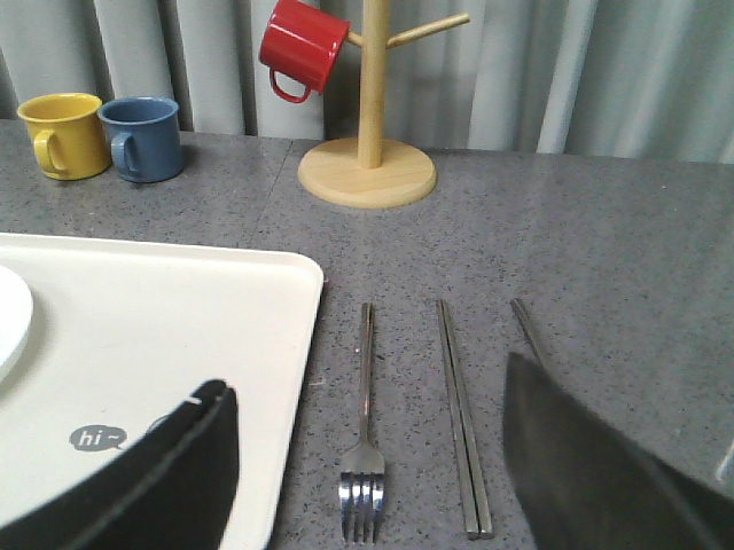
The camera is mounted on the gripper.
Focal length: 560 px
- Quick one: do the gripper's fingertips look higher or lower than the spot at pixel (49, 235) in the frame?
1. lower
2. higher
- 1
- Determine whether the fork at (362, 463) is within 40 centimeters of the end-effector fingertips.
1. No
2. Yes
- 2
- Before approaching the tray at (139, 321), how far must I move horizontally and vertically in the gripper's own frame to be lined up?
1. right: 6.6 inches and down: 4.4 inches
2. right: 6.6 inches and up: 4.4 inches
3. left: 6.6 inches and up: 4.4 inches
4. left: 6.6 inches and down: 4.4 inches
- 4
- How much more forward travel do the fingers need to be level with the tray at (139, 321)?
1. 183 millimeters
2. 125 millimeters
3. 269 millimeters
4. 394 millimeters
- 3
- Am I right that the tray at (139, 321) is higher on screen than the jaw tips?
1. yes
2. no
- 1
